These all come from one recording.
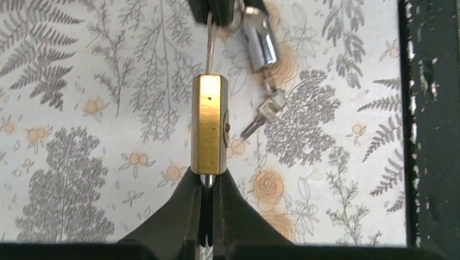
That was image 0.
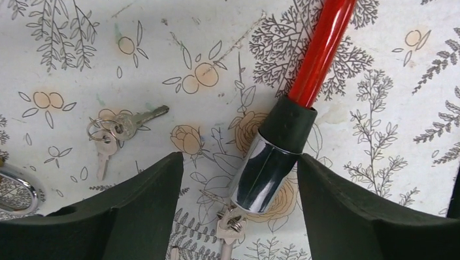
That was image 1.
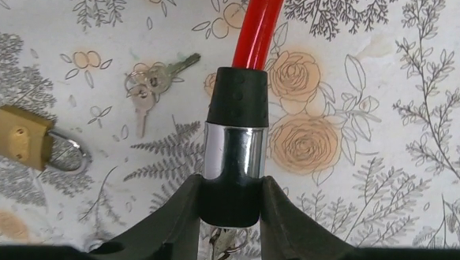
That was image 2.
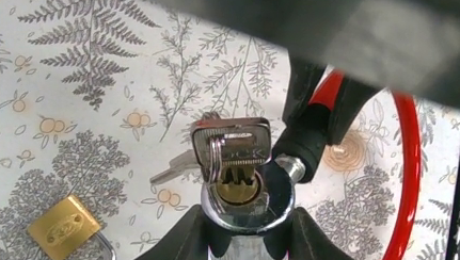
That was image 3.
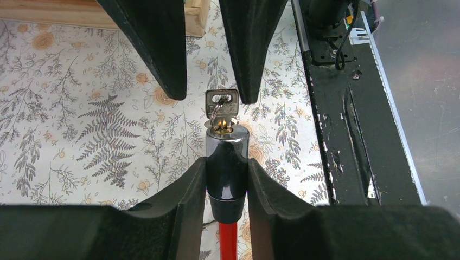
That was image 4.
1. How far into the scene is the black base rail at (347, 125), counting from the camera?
approximately 36.7 centimeters
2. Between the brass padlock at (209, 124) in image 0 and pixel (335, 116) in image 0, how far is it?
approximately 22.6 centimeters
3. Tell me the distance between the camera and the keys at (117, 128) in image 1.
approximately 15.7 centimeters
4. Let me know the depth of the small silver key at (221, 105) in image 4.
approximately 12.5 centimeters
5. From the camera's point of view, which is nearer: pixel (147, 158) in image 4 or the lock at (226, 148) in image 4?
the lock at (226, 148) in image 4
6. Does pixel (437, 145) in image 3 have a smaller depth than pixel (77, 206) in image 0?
no
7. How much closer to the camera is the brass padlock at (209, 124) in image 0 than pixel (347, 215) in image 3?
23.8 centimeters
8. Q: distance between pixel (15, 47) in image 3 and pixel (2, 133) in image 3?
approximately 6.5 centimeters
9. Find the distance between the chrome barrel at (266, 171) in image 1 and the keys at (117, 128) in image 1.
approximately 8.5 centimeters
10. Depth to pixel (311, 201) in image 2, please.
approximately 21.0 centimeters
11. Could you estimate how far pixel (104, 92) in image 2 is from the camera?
approximately 19.9 centimeters
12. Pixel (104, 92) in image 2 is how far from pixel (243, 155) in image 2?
approximately 11.0 centimeters
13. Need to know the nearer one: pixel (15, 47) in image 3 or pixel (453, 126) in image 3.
pixel (15, 47) in image 3
